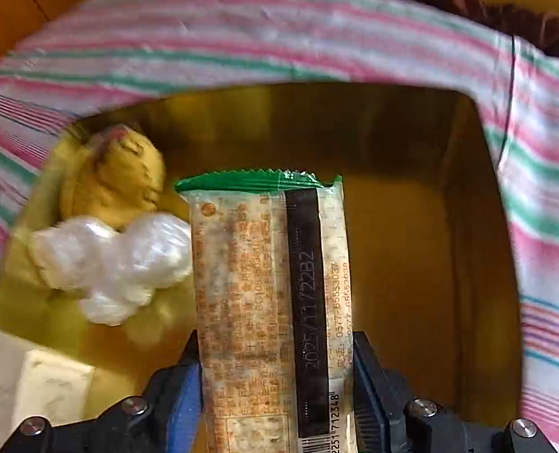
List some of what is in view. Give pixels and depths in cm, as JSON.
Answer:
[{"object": "gold box", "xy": [479, 247], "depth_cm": 15.7}, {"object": "plastic bags", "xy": [119, 262], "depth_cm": 17.4}, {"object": "cracker packet", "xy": [273, 327], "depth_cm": 10.0}]

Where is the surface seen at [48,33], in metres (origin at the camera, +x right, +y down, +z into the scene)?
(-0.434, -0.377, 0.487)

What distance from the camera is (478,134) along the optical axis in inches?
6.19

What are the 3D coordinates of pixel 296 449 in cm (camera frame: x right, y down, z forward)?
(0.5, 6.9, 9.2)

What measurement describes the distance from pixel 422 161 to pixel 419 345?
110 millimetres

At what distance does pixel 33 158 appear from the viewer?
295 mm

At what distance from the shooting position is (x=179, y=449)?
6.9cm

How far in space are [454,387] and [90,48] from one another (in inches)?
20.73

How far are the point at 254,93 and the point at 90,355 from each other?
18.7 centimetres

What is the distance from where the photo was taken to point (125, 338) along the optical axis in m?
0.18

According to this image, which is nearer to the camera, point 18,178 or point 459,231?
point 459,231

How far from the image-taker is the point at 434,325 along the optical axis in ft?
0.52

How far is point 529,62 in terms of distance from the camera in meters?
0.23

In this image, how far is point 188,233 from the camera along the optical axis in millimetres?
178

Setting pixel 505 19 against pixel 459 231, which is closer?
pixel 459 231

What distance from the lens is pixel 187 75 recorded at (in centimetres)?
29.0

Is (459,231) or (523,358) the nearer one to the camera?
(523,358)

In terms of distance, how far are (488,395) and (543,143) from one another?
18.4 cm
